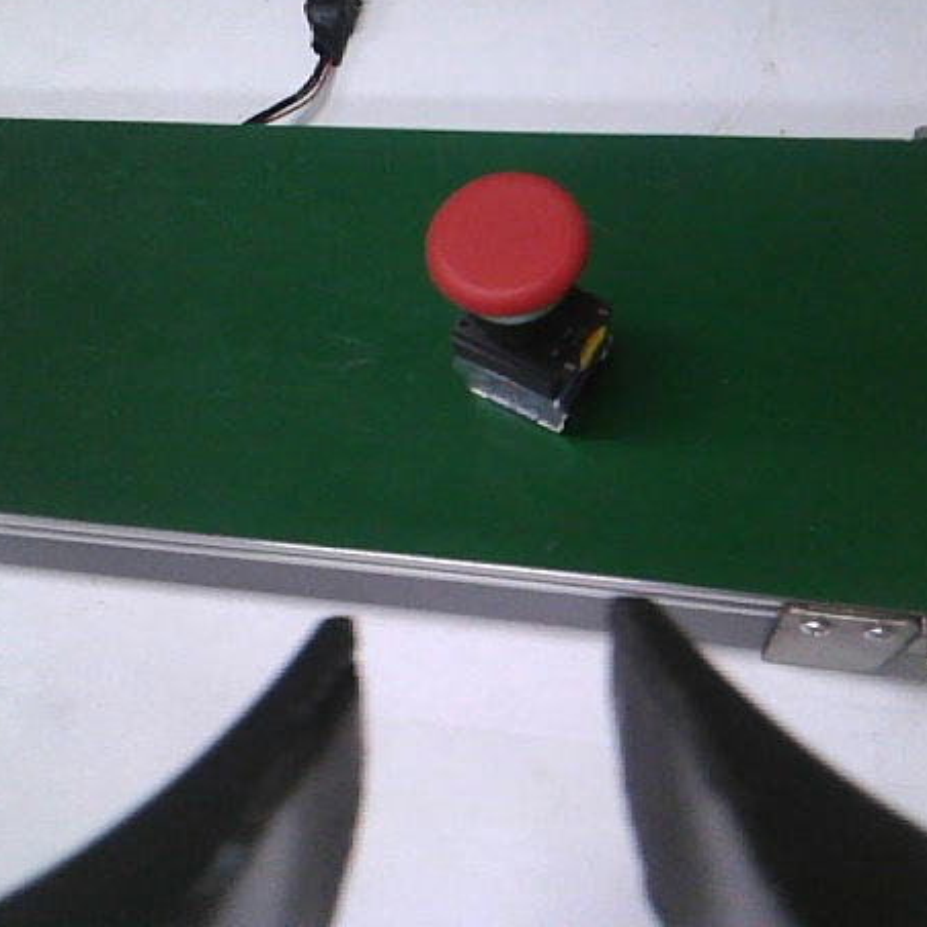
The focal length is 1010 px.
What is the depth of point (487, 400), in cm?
29.7
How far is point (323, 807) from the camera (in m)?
0.079
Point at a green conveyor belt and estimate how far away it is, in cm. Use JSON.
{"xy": [866, 394], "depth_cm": 28.1}
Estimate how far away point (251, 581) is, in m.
0.333
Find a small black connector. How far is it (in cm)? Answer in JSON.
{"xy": [333, 3], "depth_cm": 44.7}
